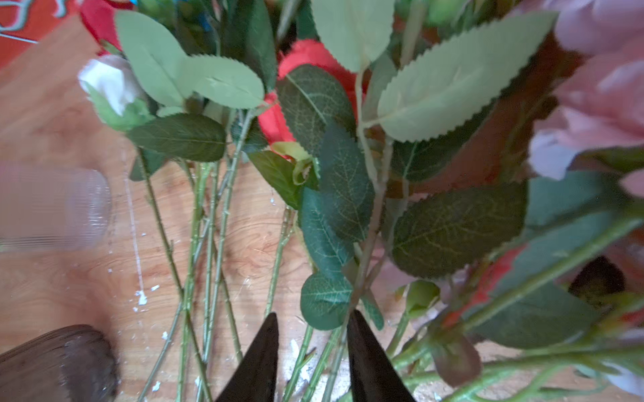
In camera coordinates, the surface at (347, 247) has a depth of 0.12 metres.
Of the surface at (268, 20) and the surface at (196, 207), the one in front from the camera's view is the surface at (268, 20).
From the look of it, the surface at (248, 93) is 0.13 metres from the camera.
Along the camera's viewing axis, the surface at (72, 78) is 0.30 metres out.
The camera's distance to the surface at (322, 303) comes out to 0.13 metres.
